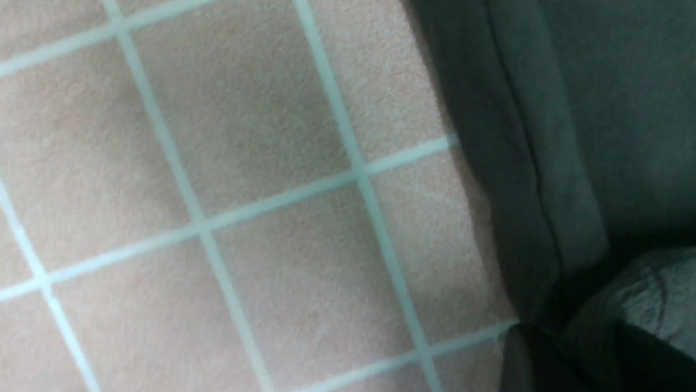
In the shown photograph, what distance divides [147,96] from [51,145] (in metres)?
0.025

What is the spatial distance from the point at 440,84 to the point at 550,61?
0.082 feet

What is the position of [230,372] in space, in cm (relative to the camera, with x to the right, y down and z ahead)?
(-2.9, 4.4, 14.5)

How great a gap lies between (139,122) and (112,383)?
0.064m

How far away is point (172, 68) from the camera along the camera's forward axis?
137mm

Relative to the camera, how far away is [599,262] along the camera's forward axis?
135 millimetres

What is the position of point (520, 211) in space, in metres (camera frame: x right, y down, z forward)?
(0.041, 0.004, 0.137)

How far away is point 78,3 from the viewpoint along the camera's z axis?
0.442 ft

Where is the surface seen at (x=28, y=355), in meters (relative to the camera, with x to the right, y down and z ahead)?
(-0.078, 0.039, 0.143)

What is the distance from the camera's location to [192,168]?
5.48 inches

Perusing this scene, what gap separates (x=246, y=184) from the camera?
0.459 feet

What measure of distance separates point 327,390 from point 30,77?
0.332ft

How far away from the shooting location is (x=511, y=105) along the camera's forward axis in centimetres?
13.4

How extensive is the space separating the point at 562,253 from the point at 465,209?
25 mm

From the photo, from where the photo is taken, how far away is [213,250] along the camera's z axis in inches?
5.57

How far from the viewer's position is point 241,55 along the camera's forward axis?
13.7 cm

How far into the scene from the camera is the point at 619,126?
13.5 cm

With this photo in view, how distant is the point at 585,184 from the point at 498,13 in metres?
0.044
